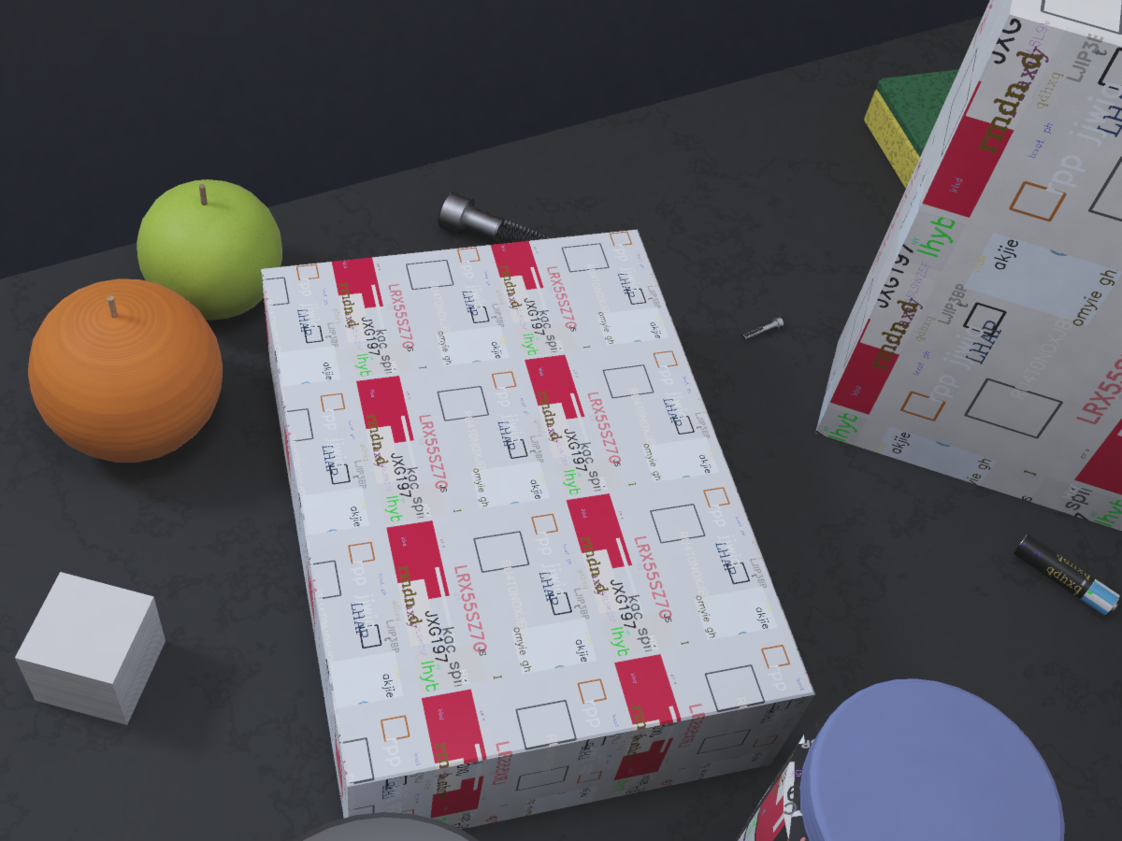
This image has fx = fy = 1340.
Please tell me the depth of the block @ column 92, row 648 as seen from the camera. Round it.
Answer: Somewhere near 46 centimeters.
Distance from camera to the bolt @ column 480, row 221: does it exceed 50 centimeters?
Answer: Yes
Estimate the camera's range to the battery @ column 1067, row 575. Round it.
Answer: I'd say 56 centimeters.
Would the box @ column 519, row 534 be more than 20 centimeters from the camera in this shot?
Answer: Yes
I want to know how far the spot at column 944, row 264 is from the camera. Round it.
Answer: Looks like 50 centimeters.
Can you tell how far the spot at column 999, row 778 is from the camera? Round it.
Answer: Roughly 39 centimeters.
